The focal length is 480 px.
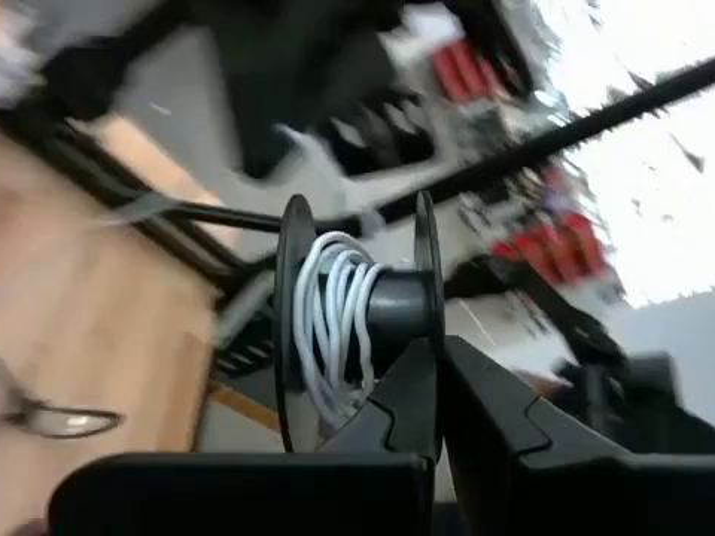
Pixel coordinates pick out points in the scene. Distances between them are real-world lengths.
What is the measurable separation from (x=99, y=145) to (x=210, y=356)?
0.343 metres

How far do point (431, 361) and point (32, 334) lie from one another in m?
0.592

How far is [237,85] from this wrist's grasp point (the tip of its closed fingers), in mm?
128

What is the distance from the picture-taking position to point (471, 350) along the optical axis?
0.091 m

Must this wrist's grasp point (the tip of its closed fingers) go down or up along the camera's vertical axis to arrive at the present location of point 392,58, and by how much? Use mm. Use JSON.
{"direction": "up", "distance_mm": 106}

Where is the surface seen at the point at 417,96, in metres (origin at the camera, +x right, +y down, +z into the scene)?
(0.029, -0.081, 0.226)

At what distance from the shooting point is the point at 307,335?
0.412 feet

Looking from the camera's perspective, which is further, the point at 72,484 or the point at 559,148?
the point at 559,148

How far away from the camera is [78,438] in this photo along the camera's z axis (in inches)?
21.55

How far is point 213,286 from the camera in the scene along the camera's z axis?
2.707 ft

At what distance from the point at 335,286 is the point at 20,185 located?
62.4 cm

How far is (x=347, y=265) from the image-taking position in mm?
129

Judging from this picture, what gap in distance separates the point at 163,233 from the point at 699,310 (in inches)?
136.70

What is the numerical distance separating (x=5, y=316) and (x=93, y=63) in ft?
0.973

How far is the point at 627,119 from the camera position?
1.874ft

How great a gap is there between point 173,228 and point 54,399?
31.4 centimetres

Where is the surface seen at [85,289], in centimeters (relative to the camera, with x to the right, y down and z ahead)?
(-33.9, 2.7, 62.2)

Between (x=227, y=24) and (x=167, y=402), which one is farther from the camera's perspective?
(x=167, y=402)

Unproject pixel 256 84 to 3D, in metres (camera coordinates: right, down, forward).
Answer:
(-0.037, -0.067, 0.179)

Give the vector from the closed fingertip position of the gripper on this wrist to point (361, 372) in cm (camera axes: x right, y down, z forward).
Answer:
(-1.6, 0.7, 1.8)

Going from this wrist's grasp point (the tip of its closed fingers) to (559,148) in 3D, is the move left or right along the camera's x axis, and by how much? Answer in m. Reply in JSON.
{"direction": "right", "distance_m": 0.244}

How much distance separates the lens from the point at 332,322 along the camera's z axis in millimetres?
124

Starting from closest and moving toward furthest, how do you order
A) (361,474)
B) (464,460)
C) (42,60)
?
(361,474) < (464,460) < (42,60)

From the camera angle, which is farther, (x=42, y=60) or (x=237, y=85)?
(x=42, y=60)

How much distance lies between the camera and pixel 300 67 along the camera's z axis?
178mm

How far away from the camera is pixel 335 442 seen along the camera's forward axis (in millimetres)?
61

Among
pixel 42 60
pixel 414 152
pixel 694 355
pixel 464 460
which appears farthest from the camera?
pixel 694 355
